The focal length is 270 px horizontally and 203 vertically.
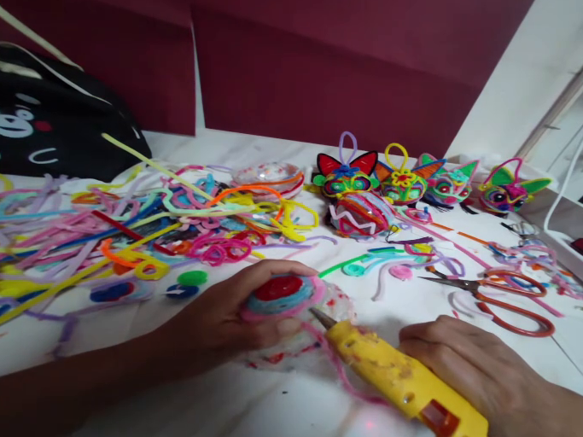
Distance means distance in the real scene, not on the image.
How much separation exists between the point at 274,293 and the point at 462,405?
142 mm

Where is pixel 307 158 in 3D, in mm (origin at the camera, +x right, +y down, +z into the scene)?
(35, -156, 545)

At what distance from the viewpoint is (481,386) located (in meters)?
0.12

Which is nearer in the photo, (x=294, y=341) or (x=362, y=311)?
(x=294, y=341)

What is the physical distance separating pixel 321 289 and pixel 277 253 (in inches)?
6.26

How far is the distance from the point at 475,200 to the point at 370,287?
436mm

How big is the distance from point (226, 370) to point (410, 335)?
0.14 metres

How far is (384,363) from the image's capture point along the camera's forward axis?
0.14 metres

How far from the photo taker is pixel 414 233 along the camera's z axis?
0.41 metres

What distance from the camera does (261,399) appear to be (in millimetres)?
197

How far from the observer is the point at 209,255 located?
0.33 meters

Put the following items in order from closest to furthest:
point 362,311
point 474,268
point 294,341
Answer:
point 294,341 → point 362,311 → point 474,268

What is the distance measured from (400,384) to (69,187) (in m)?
0.53

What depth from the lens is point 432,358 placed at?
0.461 ft

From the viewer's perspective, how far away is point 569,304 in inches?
10.65

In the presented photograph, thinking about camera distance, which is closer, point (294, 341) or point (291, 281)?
point (294, 341)

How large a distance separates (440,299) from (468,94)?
20.05 inches

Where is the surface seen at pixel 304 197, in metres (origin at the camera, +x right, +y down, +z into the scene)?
(0.027, -0.052, 0.504)

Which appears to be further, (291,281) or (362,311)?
(362,311)

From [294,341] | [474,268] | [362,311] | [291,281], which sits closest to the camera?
[294,341]

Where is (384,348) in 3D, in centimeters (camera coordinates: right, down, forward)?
(5.6, 10.5, 14.9)

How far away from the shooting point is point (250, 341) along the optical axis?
163mm

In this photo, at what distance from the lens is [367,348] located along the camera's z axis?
147 millimetres
